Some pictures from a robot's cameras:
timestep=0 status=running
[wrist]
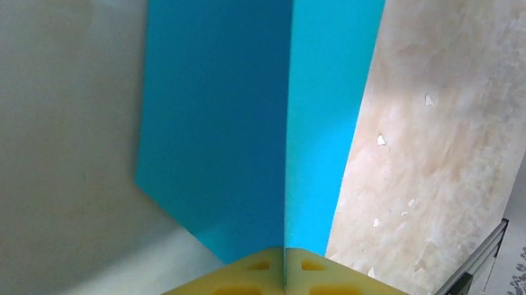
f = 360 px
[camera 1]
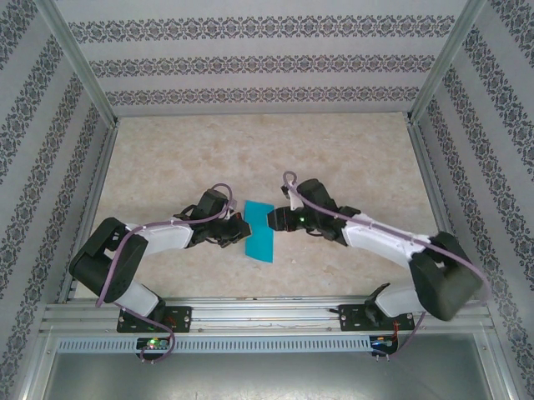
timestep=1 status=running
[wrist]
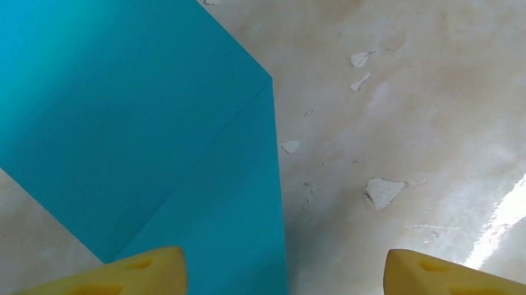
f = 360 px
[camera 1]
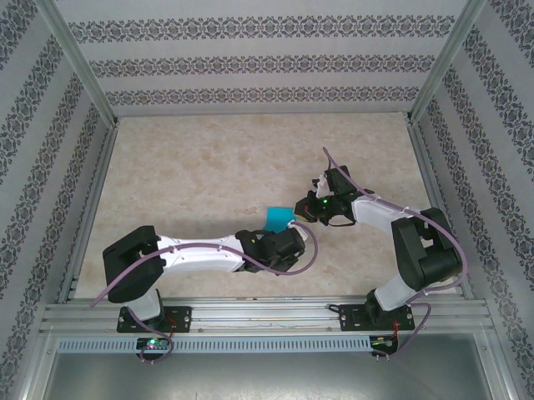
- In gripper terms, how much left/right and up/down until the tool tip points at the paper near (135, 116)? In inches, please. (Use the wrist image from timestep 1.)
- 2in left and 1in up
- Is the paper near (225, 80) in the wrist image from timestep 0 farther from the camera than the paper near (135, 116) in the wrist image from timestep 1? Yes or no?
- no
